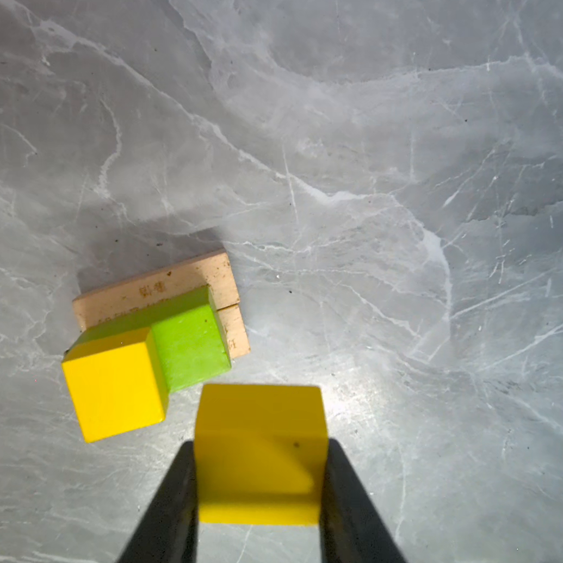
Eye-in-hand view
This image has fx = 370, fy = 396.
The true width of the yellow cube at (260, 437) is 29 mm.
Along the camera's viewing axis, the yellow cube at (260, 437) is 81 mm out.
